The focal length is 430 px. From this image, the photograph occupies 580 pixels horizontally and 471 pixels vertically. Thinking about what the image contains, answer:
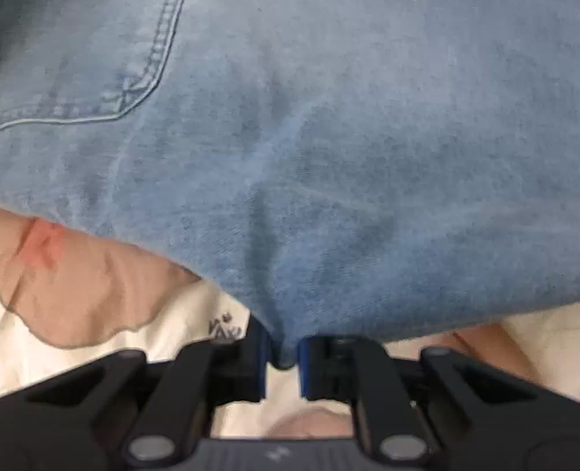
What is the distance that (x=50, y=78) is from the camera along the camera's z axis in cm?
16.6

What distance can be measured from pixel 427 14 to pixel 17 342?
280mm

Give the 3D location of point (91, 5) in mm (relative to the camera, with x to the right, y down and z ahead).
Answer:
(-96, -112, 171)

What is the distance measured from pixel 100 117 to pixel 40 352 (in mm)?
144

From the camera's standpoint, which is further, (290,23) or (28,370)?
(28,370)

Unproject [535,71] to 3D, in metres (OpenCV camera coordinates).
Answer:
(0.109, -0.071, 0.157)

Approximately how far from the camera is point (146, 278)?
20.2cm

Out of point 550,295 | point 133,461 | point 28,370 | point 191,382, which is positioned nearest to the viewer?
point 133,461

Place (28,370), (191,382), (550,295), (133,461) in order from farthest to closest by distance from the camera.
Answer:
(28,370) > (550,295) > (191,382) > (133,461)

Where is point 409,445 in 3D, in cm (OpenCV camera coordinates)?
(2.0, 3.4, 6.2)

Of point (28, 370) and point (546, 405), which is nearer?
point (546, 405)

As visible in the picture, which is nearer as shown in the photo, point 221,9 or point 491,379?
point 491,379

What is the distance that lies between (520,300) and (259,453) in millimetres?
120

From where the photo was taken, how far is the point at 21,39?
170mm

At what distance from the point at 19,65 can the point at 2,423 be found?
0.590 ft

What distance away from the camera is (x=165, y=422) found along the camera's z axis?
68 millimetres

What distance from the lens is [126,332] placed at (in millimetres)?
204

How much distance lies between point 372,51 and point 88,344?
0.20m

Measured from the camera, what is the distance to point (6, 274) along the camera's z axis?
216 millimetres

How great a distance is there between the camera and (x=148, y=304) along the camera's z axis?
0.664 feet

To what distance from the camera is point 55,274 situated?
0.21 metres

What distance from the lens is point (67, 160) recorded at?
16.0 centimetres

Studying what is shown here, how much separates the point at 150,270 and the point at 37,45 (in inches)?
5.01
